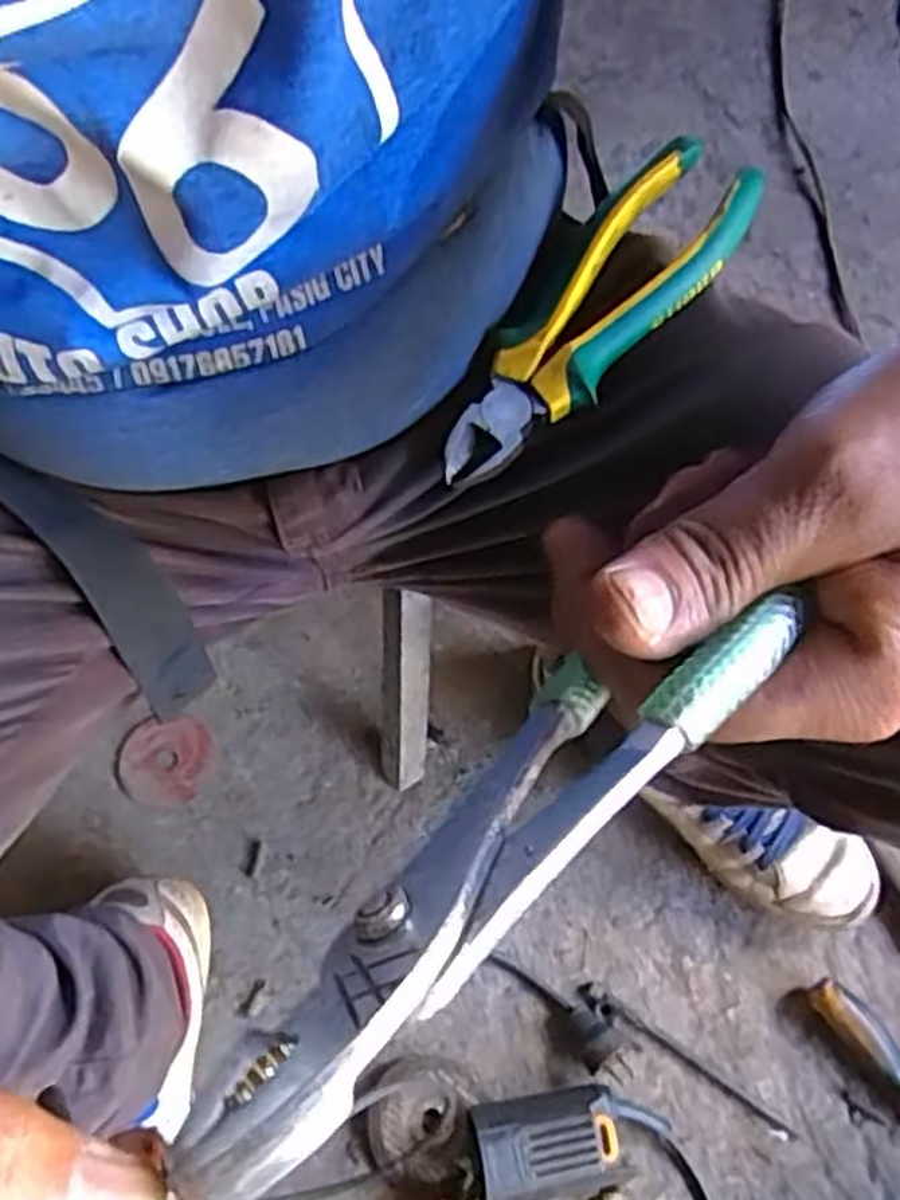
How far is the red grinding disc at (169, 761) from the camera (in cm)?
72.9
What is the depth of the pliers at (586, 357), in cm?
37.4
